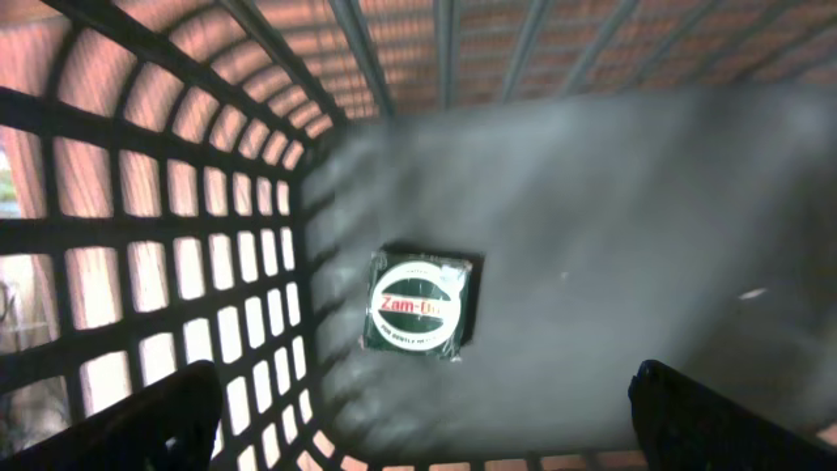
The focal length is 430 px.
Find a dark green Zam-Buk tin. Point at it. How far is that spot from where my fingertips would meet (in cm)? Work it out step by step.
Where the fingertips would meet: at (416, 386), depth ≈ 9.5 cm
Dark green Zam-Buk tin: at (420, 281), depth ≈ 26.9 cm
Forward = object depth - fingertip depth = 26.9 - 9.5 = 17.4 cm
Right of the fingertips ≈ 0.1 cm
Down from the fingertips ≈ -0.5 cm
Total distance = √(forward² + right² + down²) = √(17.4² + 0.1² + (-0.5)²) = 17.4 cm
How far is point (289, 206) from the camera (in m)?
0.277
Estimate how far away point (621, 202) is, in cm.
28.0
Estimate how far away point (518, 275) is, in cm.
28.7
